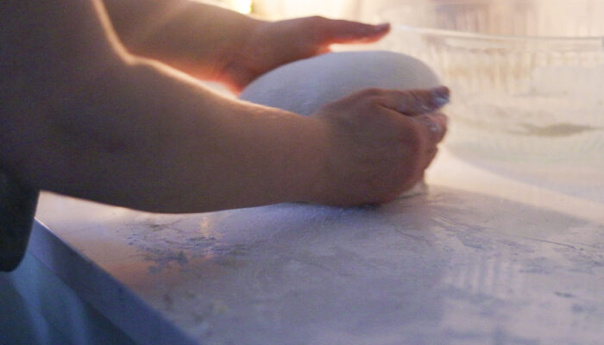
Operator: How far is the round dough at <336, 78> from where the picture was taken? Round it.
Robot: 0.96 m or so.
